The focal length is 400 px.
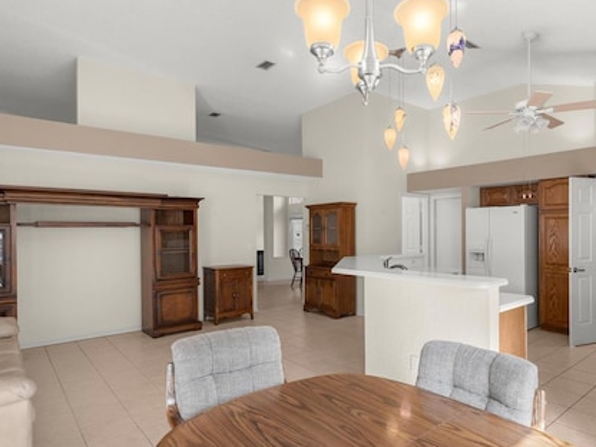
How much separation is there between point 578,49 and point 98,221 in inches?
241

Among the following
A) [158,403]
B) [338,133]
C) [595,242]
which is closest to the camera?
[158,403]

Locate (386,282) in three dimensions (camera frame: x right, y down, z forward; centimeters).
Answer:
(77, 51, 335)

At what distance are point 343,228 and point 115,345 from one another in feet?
11.5

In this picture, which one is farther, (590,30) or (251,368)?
(590,30)

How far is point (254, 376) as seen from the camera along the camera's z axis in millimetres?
1838

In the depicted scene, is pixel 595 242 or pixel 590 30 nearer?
pixel 590 30

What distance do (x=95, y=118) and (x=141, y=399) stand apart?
372 cm

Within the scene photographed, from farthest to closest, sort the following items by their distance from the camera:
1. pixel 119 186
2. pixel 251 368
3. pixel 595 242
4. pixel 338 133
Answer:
pixel 338 133 → pixel 119 186 → pixel 595 242 → pixel 251 368

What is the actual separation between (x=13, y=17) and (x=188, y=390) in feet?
14.9

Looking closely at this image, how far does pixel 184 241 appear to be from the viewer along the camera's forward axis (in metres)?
5.86

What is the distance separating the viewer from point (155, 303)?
550 cm

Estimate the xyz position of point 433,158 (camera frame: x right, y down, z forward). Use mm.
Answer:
(2468, -1174, 6939)

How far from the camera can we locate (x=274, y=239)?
11169 millimetres

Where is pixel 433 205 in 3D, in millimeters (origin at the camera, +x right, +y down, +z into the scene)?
(2546, -331, 7148)

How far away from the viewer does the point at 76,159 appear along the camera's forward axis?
5511mm

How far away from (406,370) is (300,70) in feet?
14.1

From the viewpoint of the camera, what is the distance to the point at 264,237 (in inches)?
439

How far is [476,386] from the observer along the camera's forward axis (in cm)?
148

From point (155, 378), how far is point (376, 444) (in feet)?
10.8

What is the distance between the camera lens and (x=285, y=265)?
11.2 m

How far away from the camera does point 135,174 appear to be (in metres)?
5.86

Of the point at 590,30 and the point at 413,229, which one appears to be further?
the point at 413,229
